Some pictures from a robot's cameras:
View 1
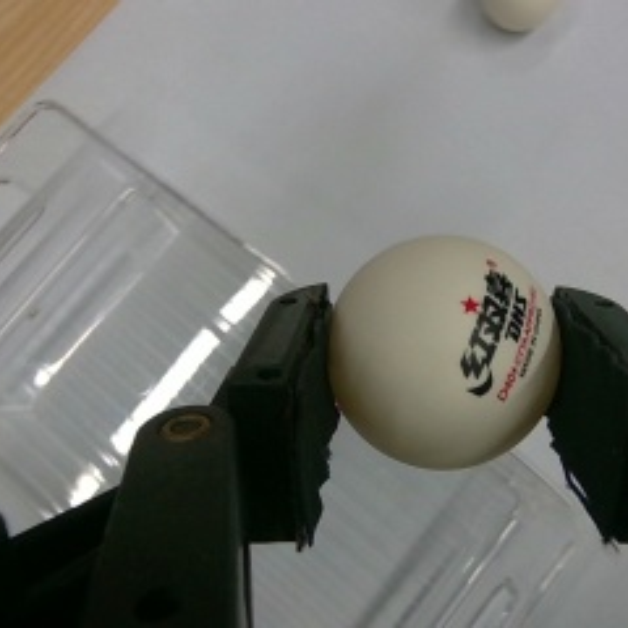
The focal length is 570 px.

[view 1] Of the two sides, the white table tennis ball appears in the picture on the right.
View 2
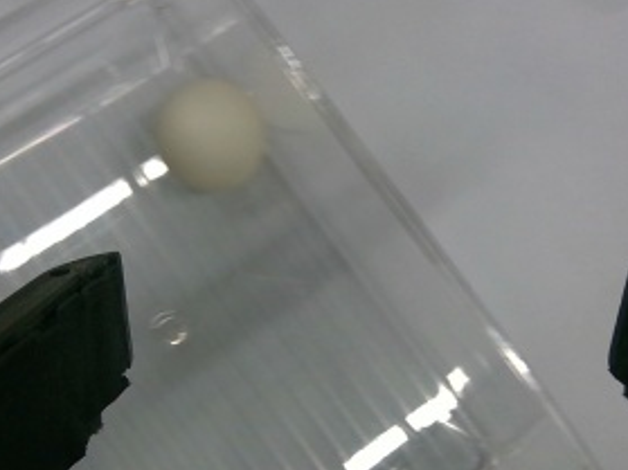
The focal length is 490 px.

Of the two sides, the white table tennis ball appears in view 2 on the left.
